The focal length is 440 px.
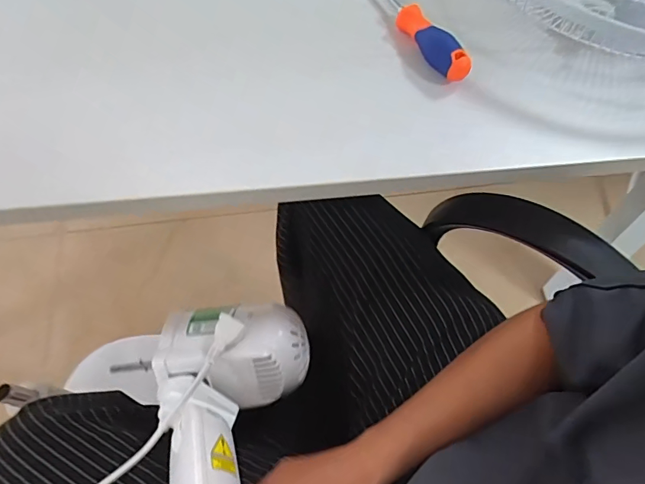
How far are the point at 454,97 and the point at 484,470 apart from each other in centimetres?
34.4

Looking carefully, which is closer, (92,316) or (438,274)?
(438,274)

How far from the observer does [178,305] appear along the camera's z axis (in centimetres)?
120.7

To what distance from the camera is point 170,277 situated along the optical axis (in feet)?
3.873

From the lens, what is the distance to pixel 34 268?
108.3 centimetres

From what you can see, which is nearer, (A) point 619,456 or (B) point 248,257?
(A) point 619,456

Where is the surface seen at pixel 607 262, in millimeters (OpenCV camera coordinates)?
(304, 22, 463)

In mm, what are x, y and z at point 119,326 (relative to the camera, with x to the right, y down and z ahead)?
(-536, 222, 1174)

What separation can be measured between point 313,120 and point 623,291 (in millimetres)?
360

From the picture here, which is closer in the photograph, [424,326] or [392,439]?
[392,439]

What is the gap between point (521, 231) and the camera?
1.617 feet

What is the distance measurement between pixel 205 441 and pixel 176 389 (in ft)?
0.271

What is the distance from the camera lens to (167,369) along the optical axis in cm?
45.7

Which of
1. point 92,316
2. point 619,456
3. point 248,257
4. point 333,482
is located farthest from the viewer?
point 92,316

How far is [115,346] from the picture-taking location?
106.8 centimetres

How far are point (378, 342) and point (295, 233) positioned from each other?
0.626ft

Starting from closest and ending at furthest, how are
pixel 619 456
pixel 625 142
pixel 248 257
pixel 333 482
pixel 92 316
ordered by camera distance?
pixel 619 456 → pixel 333 482 → pixel 625 142 → pixel 248 257 → pixel 92 316

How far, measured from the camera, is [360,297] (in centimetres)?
50.9

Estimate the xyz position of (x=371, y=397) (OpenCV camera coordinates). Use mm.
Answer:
(52, 166, 470)

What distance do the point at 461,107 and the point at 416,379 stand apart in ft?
0.936

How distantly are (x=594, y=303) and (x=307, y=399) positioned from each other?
47.8 cm

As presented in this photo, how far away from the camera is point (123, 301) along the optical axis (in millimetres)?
1167

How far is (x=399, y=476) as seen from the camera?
36.1 cm
